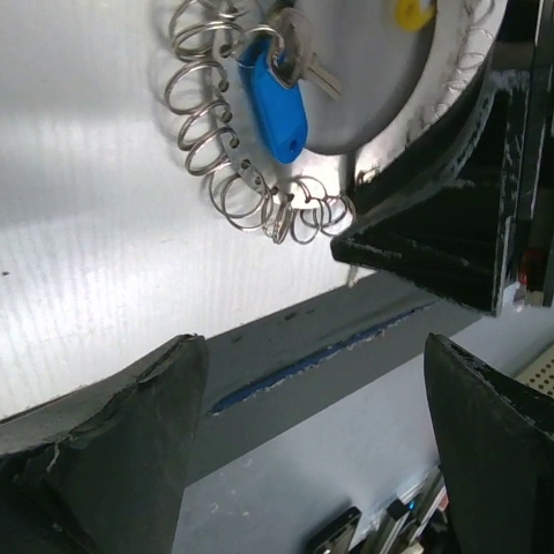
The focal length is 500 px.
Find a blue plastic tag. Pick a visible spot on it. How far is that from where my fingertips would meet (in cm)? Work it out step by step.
Where the fingertips would meet: at (313, 343), depth ≈ 14.9 cm
Blue plastic tag: at (276, 100), depth ≈ 19.3 cm
Ahead = object depth − fingertip depth = 19.3 − 14.9 = 4.4 cm
Right of the fingertips ≈ -1.5 cm
Down from the fingertips ≈ -8.8 cm
Total distance = √(ahead² + right² + down²) = √(4.4² + (-1.5)² + (-8.8)²) = 10.0 cm
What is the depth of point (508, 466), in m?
0.08
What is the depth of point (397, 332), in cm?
40.0
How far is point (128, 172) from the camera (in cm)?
17.7
